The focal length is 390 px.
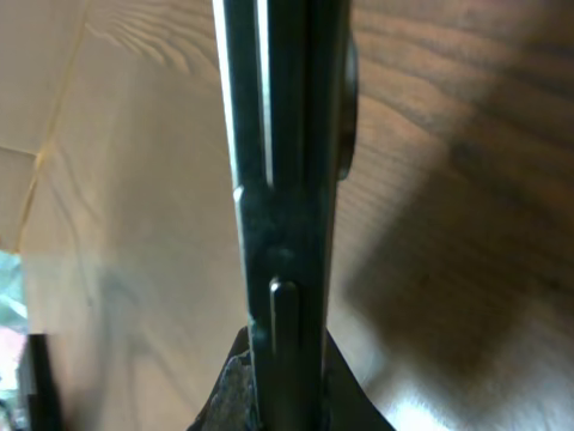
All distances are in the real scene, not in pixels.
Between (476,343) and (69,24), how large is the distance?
0.814 metres

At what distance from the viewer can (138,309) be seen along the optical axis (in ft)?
1.013

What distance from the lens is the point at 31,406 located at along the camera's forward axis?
405 mm

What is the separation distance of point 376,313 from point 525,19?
0.114 m

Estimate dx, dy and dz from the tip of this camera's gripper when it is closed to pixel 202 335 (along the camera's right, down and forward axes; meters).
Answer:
(-0.048, 0.039, 0.141)

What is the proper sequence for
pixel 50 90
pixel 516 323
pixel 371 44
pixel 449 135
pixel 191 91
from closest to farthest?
1. pixel 516 323
2. pixel 449 135
3. pixel 371 44
4. pixel 191 91
5. pixel 50 90

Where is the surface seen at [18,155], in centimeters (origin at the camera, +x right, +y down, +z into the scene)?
(-51.4, -11.6, 71.8)

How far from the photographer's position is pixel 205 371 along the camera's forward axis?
0.744ft

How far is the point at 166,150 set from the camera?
1.059 ft

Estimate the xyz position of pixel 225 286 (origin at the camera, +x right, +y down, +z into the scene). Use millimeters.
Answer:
(-36, 42, 228)

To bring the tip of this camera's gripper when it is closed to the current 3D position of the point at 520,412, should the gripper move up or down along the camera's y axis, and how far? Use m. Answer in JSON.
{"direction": "down", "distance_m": 0.022}

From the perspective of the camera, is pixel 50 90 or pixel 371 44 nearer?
pixel 371 44

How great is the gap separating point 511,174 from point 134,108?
37.3 cm

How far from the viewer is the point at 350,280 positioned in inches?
6.40

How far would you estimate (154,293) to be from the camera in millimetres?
293

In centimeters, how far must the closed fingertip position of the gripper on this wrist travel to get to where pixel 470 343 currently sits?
6.9

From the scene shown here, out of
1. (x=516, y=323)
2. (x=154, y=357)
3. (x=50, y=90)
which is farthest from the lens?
(x=50, y=90)

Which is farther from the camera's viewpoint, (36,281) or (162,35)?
(36,281)

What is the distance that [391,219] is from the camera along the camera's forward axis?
0.505ft

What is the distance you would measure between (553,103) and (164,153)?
277mm

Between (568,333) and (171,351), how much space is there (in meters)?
0.225

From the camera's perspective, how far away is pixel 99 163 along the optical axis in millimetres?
459

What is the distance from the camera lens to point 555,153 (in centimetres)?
11.8

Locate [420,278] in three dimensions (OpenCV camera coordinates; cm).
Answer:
(4.8, 2.3, 14.1)

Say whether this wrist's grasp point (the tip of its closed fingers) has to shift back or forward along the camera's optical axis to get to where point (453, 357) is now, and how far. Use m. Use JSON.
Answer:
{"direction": "forward", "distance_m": 0.033}

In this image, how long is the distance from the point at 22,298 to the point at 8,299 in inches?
0.96

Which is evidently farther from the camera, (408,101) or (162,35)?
(162,35)
